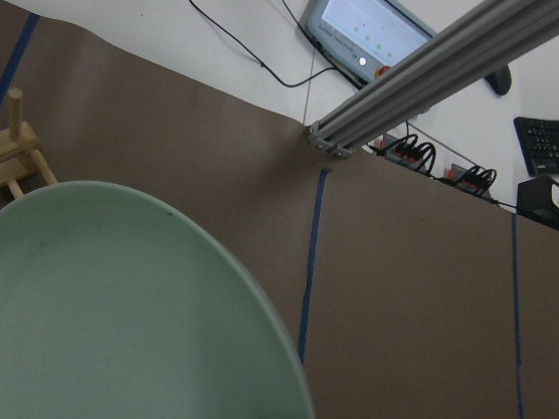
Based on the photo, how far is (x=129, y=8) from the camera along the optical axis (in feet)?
2.30

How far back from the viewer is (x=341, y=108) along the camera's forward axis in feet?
1.95

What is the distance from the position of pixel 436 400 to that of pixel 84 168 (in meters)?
0.55

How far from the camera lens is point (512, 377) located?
730mm

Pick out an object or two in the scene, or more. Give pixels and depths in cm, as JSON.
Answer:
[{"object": "plate", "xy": [111, 332], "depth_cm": 19.9}]

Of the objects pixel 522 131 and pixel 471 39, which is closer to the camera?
pixel 471 39

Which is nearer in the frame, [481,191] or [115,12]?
[115,12]

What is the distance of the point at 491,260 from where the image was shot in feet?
2.54

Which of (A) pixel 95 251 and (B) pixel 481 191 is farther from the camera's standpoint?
(B) pixel 481 191

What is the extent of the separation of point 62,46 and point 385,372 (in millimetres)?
566

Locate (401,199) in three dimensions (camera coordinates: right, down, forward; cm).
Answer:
(18.7, -1.5, 71.4)

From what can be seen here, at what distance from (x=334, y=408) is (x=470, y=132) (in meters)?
0.68

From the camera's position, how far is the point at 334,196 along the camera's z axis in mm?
657

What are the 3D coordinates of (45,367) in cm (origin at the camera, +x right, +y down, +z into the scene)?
(-10.4, 7.0, 20.9)

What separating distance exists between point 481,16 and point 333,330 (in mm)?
394

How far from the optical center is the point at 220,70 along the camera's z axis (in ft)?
2.45

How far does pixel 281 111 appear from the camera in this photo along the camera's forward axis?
78.3cm

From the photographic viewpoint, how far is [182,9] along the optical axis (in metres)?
0.74
